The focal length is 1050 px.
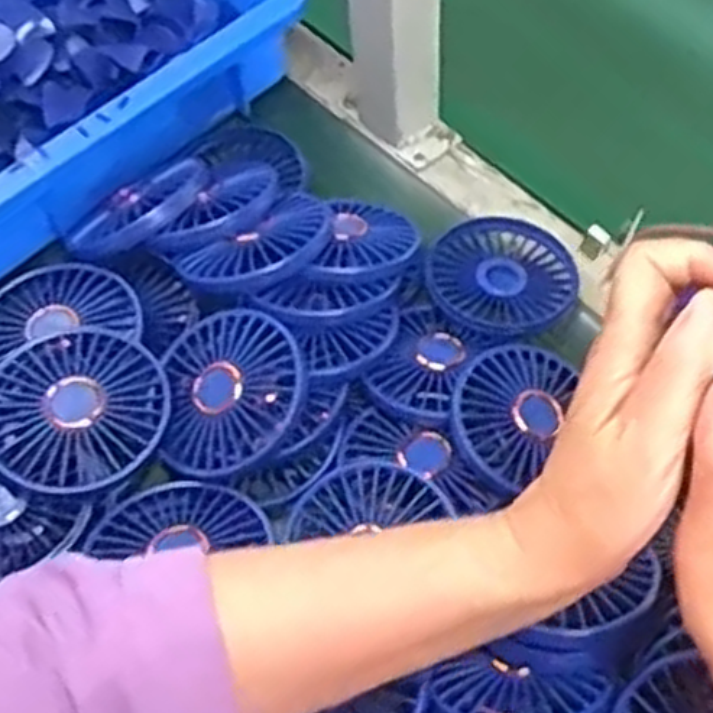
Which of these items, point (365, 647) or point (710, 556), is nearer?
point (710, 556)

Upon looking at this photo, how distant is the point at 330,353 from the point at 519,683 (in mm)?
191

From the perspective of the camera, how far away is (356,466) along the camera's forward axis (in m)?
0.522

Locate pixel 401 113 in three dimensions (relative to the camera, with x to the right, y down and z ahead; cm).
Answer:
(2.7, -14.9, 63.7)

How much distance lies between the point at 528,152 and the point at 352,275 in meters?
0.238

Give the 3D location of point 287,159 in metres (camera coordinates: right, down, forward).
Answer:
(-0.041, -0.119, 0.641)

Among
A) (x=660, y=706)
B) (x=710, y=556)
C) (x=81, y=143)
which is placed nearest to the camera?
(x=710, y=556)

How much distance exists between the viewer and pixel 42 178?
57.6cm

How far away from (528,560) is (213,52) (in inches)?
14.48

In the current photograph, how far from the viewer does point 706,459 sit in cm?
35.1

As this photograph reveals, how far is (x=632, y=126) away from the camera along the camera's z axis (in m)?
0.728

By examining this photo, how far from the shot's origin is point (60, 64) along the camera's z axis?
63.8 centimetres

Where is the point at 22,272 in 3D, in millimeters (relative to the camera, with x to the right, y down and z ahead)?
(-183, -48, 611)

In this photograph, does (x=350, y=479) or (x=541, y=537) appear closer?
(x=541, y=537)

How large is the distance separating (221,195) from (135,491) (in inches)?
6.49

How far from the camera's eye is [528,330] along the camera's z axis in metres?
0.571

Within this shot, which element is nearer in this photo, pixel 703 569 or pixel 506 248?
pixel 703 569

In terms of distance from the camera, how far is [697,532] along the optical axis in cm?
35.4

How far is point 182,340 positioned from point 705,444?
0.304m

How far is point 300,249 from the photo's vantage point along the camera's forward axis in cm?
56.8

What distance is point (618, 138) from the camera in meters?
0.734

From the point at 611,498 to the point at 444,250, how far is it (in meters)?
0.278

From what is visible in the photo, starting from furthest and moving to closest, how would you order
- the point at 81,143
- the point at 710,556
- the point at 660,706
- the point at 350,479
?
1. the point at 81,143
2. the point at 350,479
3. the point at 660,706
4. the point at 710,556
